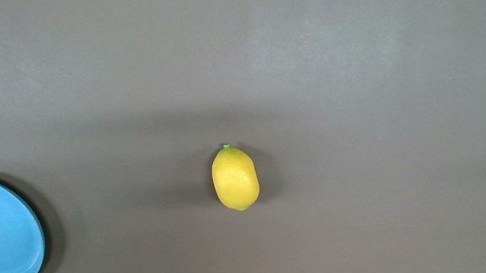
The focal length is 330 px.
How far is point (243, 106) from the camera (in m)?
0.456
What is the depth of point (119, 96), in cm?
45.1
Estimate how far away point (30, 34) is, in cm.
42.9
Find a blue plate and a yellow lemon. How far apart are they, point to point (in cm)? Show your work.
Blue plate: pixel (14, 236), depth ~ 50.0 cm
Yellow lemon: pixel (235, 178), depth ~ 42.7 cm
Gap across the image ~ 35.8 cm
Depth gap = 50.0 - 42.7 = 7.3 cm
Total distance = sqrt(gap across the image**2 + depth gap**2) = sqrt(35.8**2 + 7.3**2) = 36.5 cm
